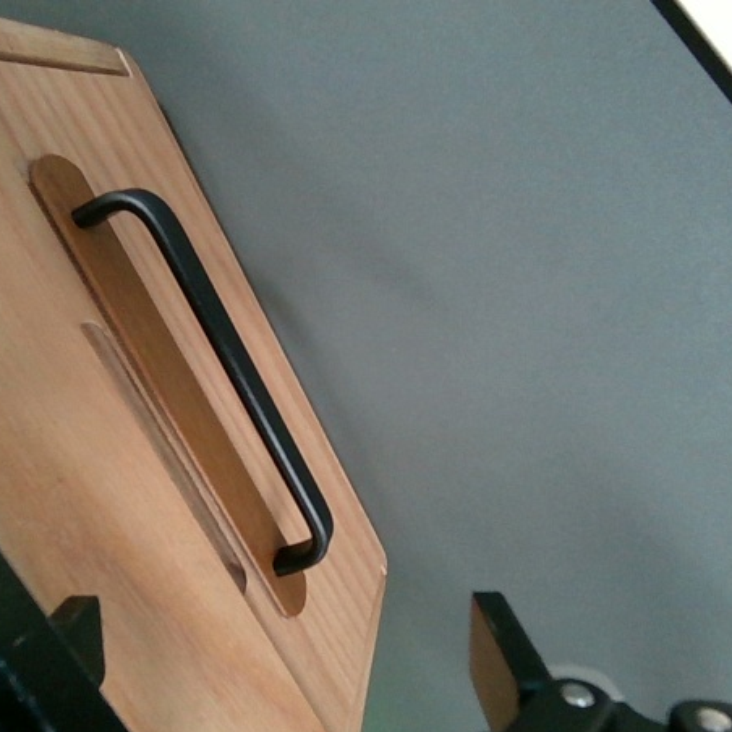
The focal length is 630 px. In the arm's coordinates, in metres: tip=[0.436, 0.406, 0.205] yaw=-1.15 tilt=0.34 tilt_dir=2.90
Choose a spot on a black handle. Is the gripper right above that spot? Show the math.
Black handle: at (141, 203)
Going straight down, the gripper lands at: (388, 330)
Gap right in the picture ≈ -0.072 m
Gap up in the picture ≈ 0.086 m
Picture right, in the arm's axes = (cos(yaw), sin(yaw)) = (cos(-1.15), sin(-1.15)) = (0.408, -0.913)
Picture up, in the arm's axes = (-sin(yaw), cos(yaw)) = (0.913, 0.408)
Move = gap right · picture right + gap up · picture up = -0.072 · (0.408, -0.913) + 0.086 · (0.913, 0.408) = (0.049, 0.101) m
Target = tip + move = (0.436, 0.406) + (0.049, 0.101) = (0.485, 0.507) m
Distance to move = √(0.049² + 0.101²) = 0.112 m
Lined up (within 0.02 m)? 0.112 ≥ 0.02, so no
